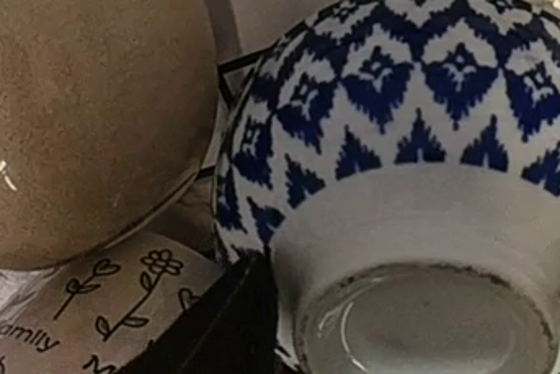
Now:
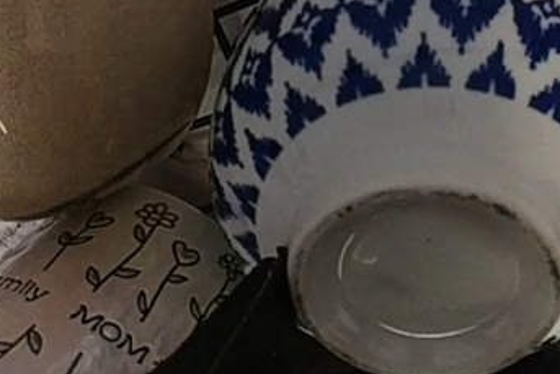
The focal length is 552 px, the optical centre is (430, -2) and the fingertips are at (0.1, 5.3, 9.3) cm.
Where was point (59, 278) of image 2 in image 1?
[69, 327]
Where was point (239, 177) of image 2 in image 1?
[242, 241]
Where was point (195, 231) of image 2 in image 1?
[199, 278]
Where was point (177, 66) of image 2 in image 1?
[182, 124]
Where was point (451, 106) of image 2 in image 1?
[446, 181]
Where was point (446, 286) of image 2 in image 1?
[446, 344]
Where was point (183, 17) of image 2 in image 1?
[187, 75]
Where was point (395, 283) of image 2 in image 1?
[397, 341]
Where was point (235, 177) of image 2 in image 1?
[239, 241]
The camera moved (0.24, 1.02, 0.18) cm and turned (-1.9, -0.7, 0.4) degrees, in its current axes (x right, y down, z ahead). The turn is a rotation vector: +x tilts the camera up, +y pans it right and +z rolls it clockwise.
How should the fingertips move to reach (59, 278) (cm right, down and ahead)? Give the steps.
Same point in image 1: (69, 327)
Lens distortion: too large to triangulate
Depth ≈ 9.8 cm
Right of the camera ≈ -8.8 cm
Down from the camera ≈ 6.6 cm
Offset = (right, down, depth) − fingertips = (-8.8, 6.6, 9.8) − (0.1, 5.3, 9.3) = (-8.9, 1.3, 0.5) cm
If I closed now, would that point be between the fingertips? no
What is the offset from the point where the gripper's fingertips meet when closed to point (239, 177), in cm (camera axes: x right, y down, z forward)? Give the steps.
Same point in image 1: (242, 241)
Lens distortion: too large to triangulate
Depth ≈ 9.9 cm
Right of the camera ≈ -3.7 cm
Down from the camera ≈ 3.5 cm
Offset = (right, down, depth) − fingertips = (-3.7, 3.5, 9.9) − (0.1, 5.3, 9.3) = (-3.8, -1.8, 0.6) cm
If I closed now, would that point be between the fingertips? maybe
